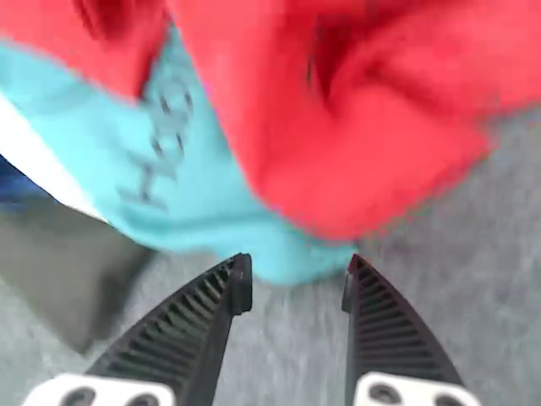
Question: Give me the depth of the spot at x=466, y=116. Tell me briefly.
Answer: 16.8cm from the camera.

Question: Give me the depth of the spot at x=113, y=108. Tell me briefly.
Answer: 14.5cm from the camera.

Question: Give me the depth of the spot at x=359, y=58. Tell me briefly.
Answer: 16.1cm from the camera.

